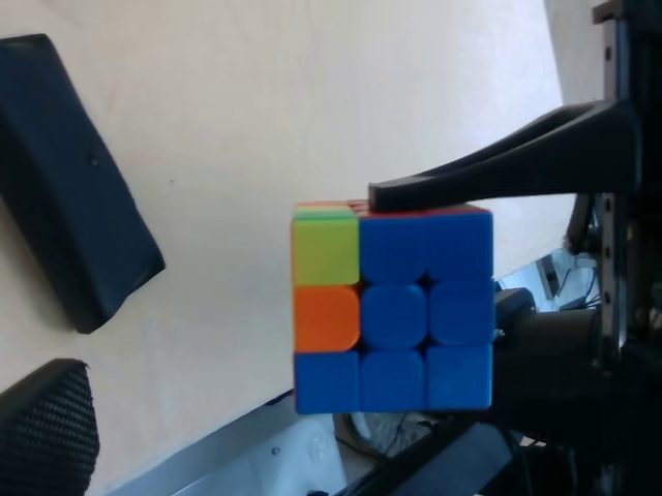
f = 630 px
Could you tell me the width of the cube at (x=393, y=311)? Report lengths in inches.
1.9 in

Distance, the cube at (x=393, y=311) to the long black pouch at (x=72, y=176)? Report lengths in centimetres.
27.1 cm

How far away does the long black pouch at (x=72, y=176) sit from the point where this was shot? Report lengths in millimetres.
362 mm

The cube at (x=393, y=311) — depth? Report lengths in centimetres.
15.4 cm

